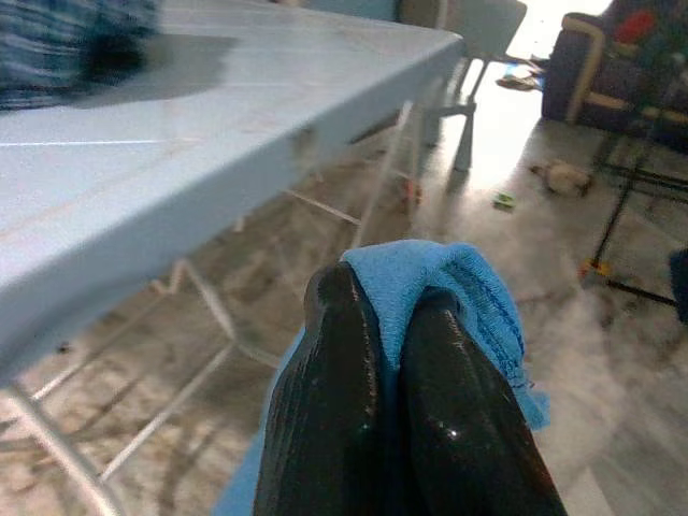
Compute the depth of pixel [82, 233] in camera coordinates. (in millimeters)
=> 188 millimeters
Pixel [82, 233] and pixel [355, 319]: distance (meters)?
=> 0.165 meters
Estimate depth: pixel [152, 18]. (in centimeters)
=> 32.3 centimeters
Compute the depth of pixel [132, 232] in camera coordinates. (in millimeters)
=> 201 millimeters
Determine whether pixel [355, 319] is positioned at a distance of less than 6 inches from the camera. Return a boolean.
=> true
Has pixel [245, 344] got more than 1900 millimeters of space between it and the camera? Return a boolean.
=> false
